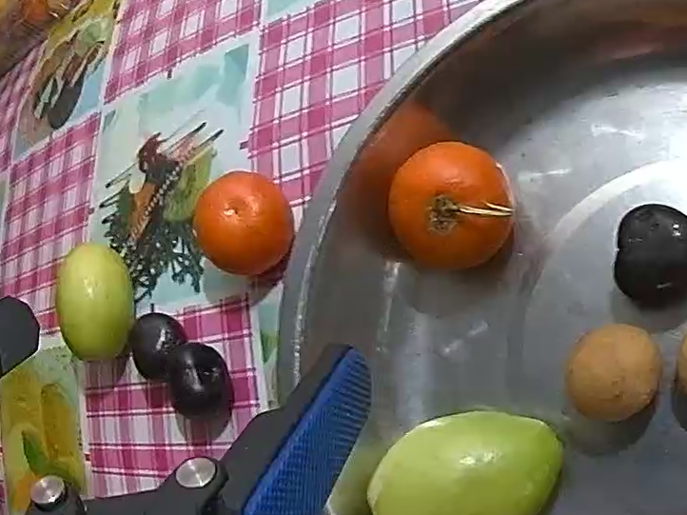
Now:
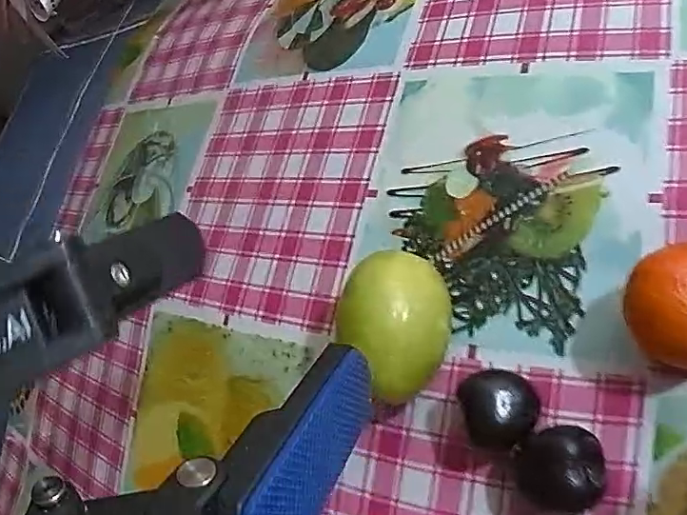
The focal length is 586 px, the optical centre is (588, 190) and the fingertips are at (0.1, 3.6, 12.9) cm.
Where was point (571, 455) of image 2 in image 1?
[189, 366]
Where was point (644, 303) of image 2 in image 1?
[201, 228]
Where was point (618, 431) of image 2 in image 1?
[238, 344]
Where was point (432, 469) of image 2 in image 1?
[147, 411]
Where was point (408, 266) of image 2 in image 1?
[89, 252]
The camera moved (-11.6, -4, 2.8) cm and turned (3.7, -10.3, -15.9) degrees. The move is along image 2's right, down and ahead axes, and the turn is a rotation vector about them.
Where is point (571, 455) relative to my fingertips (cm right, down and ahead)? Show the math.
In image 1: (189, 366)
Lens distortion: too large to triangulate
Estimated depth ~ 15.3 cm
Right of the camera ~ -0.5 cm
Down from the camera ~ 7.5 cm
Offset = (right, down, depth) - fingertips = (-0.5, 7.5, 15.3) - (0.1, 3.6, 12.9) = (-0.6, 3.9, 2.4) cm
Between the fingers? no
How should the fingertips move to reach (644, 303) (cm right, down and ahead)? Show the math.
In image 1: (201, 228)
Lens distortion: too large to triangulate
Estimated depth ~ 16.1 cm
Right of the camera = (x - centre x) * depth / focal length = (644 - 588) * 16.1 / 586 = 1.5 cm
Down from the camera = (y - centre y) * depth / focal length = (303 - 190) * 16.1 / 586 = 3.1 cm
Offset = (right, down, depth) - fingertips = (1.5, 3.1, 16.1) - (0.1, 3.6, 12.9) = (1.4, -0.5, 3.2) cm
Between the fingers? no
